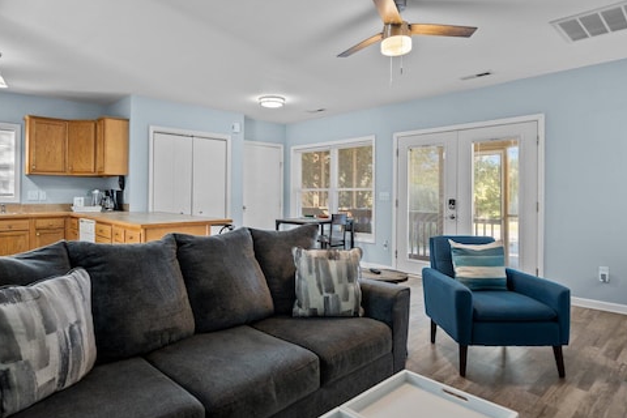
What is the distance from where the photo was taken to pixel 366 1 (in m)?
2.70

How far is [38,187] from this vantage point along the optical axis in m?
5.35

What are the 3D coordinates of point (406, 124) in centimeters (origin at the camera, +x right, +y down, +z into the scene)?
(136, -125, 581)

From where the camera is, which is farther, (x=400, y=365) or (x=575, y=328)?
(x=575, y=328)

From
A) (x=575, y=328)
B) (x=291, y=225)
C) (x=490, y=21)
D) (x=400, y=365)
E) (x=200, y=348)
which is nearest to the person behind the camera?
(x=200, y=348)

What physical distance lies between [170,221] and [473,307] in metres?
2.61

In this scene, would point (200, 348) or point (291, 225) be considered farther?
point (291, 225)

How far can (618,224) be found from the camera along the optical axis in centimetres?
418

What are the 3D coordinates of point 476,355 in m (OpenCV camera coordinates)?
(1.20, 1.09, 3.07)

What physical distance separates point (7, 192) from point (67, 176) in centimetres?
77

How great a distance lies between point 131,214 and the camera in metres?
4.55

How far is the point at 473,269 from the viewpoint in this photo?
10.3ft

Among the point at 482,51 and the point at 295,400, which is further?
the point at 482,51

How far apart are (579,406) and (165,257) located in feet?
8.13

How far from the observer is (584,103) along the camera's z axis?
4.31m

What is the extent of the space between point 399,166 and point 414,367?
3625 millimetres

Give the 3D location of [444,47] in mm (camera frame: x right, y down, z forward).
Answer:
(1206, -1502, 3637)

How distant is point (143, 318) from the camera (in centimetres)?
175

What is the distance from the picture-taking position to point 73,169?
17.6ft

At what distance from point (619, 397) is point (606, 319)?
1.78m

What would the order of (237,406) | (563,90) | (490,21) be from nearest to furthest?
1. (237,406)
2. (490,21)
3. (563,90)

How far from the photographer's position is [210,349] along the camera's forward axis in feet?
5.89

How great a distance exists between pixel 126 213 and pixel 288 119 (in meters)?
3.51
